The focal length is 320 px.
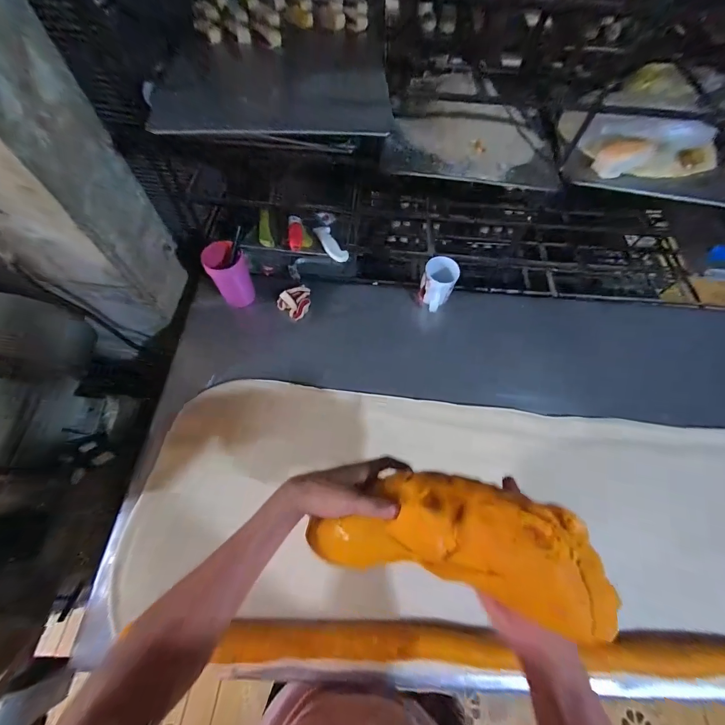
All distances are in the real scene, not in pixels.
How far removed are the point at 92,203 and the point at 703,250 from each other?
62.62 inches

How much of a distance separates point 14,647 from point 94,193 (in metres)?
0.855

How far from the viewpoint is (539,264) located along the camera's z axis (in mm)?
1016

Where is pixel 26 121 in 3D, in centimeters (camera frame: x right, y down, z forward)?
(-49.7, -35.6, 47.2)

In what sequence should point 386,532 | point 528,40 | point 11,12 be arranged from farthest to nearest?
1. point 528,40
2. point 11,12
3. point 386,532

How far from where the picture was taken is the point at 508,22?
0.787 metres

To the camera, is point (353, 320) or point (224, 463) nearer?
point (224, 463)

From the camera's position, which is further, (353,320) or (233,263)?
(353,320)

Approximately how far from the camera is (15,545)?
58.5 centimetres

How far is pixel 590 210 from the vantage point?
0.930m

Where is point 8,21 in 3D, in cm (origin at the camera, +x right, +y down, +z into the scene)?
(-47.9, -46.2, 43.3)

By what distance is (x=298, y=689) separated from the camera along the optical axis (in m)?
0.499

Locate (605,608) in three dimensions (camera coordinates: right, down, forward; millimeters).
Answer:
(208, 211, 274)

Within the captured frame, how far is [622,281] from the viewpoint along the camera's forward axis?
1156 mm

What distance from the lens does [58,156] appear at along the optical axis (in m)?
0.522

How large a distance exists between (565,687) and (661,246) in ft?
4.169

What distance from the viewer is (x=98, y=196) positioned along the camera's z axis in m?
0.598

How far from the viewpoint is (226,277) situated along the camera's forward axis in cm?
73.2

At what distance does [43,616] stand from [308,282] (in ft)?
2.958

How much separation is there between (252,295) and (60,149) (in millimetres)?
395

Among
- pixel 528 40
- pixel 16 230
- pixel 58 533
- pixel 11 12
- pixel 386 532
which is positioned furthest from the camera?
pixel 528 40

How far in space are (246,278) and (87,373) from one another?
1.264ft
